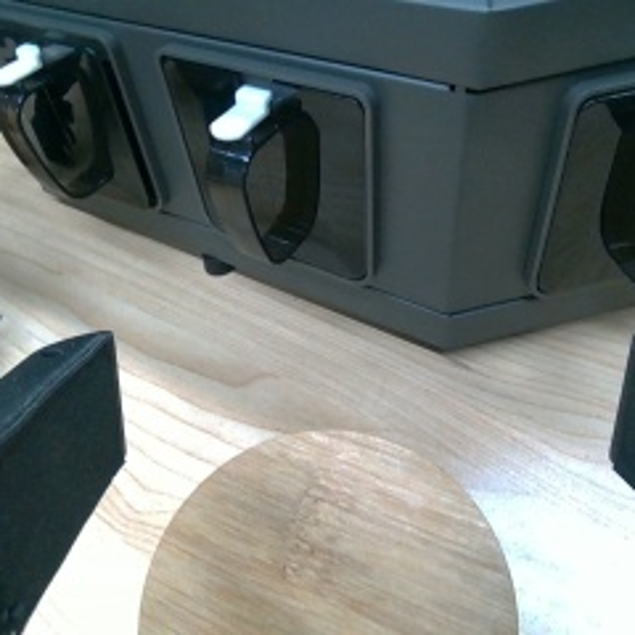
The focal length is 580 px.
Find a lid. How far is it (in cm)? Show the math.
Position in the image: (326, 538)
Endpoints: (165, 533), (493, 533)
Span in the image = 493 − 165 = 328 px
True span ≈ 6.3 cm
Depth = focal length × true span / span in the image = 580 × 6.3 / 328 = 11.1 cm
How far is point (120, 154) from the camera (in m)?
0.248
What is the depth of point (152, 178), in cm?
25.2
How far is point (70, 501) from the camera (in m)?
0.079
